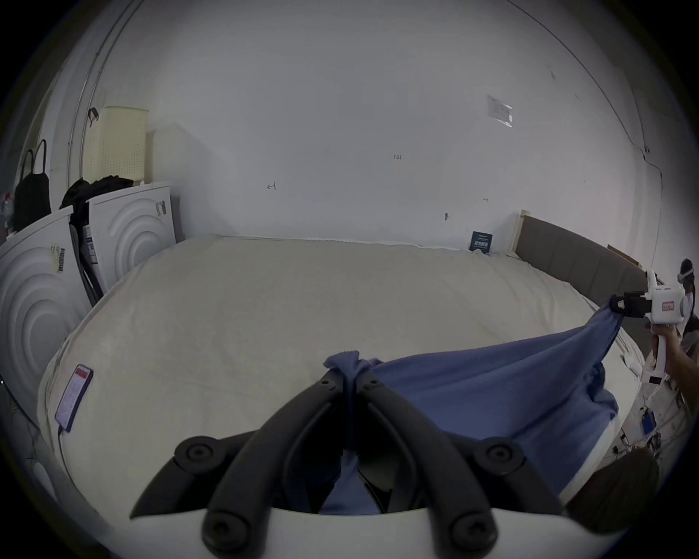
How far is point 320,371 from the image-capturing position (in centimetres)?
31.1

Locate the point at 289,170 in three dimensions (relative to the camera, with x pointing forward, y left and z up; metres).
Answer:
(0.943, 0.313, 0.565)

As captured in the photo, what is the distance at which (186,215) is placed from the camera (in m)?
0.980

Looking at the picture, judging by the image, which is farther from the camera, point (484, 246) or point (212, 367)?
point (484, 246)

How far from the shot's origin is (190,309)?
15.59 inches

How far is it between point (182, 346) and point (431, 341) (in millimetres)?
502

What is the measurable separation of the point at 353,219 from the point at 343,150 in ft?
1.212

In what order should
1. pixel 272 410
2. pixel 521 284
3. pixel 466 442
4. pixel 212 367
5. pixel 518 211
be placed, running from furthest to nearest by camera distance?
pixel 518 211
pixel 521 284
pixel 212 367
pixel 272 410
pixel 466 442

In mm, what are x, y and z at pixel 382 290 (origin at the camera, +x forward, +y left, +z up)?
(567, -90, -30)

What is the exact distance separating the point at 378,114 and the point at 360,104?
0.103m

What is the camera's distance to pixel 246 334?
36.3 cm

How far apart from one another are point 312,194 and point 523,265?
1268 millimetres

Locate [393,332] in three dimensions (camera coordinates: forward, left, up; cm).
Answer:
(41.6, -9.0, -10.8)

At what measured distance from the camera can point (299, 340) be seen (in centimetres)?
36.8

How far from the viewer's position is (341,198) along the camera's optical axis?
1.026m

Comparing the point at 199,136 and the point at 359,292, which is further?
the point at 199,136

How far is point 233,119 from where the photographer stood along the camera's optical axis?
77.4 cm

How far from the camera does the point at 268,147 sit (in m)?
0.876

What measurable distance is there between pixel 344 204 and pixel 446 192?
1.952 feet

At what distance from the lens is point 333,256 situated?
775 millimetres

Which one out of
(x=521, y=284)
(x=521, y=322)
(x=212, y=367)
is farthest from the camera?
(x=521, y=284)

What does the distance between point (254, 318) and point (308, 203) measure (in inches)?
31.06

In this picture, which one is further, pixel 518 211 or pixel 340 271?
pixel 518 211
